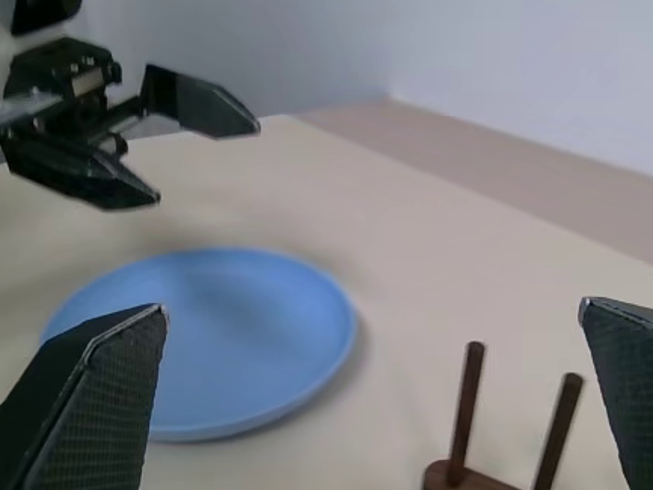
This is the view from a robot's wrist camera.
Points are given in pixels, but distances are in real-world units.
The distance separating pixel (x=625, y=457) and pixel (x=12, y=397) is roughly 8.6 cm.
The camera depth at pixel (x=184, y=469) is 27.6 cm.
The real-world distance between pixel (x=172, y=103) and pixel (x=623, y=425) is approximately 29.2 cm.
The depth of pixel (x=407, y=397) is 32.4 cm.
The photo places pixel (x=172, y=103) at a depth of 32.8 cm.
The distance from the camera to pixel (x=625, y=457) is 8.8 cm.
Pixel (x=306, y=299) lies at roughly 40.2 cm from the camera.
